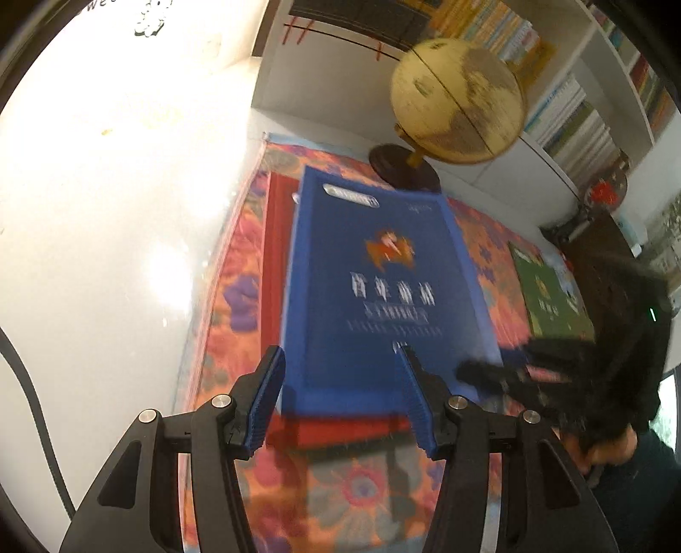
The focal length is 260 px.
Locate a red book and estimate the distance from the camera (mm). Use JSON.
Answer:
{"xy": [277, 255], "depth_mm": 185}

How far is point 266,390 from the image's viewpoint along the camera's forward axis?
3.30 inches

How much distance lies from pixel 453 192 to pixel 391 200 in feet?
0.98

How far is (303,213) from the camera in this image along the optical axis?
7.51 inches

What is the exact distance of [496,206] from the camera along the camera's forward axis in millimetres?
519

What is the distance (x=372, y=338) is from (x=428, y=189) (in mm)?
314

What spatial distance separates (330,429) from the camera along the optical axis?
0.14 metres

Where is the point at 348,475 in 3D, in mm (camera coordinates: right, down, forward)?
(8, 134, 147)

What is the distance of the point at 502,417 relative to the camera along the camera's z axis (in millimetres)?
66

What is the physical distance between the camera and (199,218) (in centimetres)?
21.9

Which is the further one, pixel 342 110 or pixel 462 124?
pixel 342 110

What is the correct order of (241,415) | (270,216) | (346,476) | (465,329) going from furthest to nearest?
(270,216) → (465,329) → (346,476) → (241,415)

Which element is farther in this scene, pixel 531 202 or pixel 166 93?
pixel 531 202

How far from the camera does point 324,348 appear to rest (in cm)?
14.4

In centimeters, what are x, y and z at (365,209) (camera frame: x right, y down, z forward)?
(2.4, -6.3, 21.4)

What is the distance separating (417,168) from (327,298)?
0.34 m

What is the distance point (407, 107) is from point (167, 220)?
0.990ft

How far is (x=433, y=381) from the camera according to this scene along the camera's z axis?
8.7 centimetres
